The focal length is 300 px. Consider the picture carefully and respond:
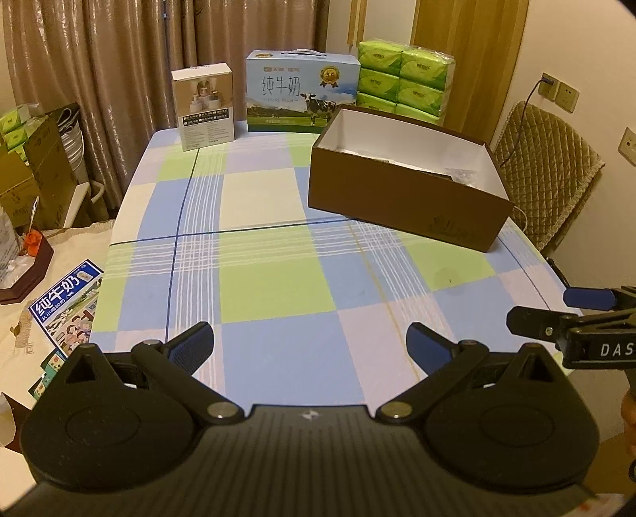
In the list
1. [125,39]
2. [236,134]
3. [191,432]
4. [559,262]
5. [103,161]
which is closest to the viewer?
[191,432]

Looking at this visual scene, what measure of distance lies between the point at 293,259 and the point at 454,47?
0.86 meters

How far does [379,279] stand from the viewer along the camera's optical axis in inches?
16.29

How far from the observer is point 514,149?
84.5 cm

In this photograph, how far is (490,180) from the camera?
19.55 inches

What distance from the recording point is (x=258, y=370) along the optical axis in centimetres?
30.7

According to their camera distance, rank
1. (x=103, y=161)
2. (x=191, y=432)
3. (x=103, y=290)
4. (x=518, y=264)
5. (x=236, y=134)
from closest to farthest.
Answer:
1. (x=191, y=432)
2. (x=103, y=290)
3. (x=518, y=264)
4. (x=236, y=134)
5. (x=103, y=161)

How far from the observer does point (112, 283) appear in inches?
14.57

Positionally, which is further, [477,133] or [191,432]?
[477,133]

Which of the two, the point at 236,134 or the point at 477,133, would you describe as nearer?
the point at 236,134

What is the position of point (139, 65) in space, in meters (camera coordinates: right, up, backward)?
(-0.852, 0.932, -1.073)

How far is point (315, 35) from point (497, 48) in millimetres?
940

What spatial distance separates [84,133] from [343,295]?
1630 mm

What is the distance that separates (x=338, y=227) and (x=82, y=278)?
0.62 meters

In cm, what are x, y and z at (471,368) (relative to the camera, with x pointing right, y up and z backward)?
(4.9, -3.5, -7.5)

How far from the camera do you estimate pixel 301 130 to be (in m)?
0.72

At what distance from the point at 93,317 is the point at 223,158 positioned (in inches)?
17.80

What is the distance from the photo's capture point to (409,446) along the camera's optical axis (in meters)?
0.05

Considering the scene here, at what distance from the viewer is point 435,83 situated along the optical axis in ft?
2.06

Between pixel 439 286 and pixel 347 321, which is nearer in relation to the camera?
pixel 347 321

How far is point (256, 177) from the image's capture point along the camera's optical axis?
0.57 meters

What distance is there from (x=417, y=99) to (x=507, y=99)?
1.800 feet

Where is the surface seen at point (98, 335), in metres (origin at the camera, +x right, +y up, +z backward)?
(-0.279, -0.109, -0.307)
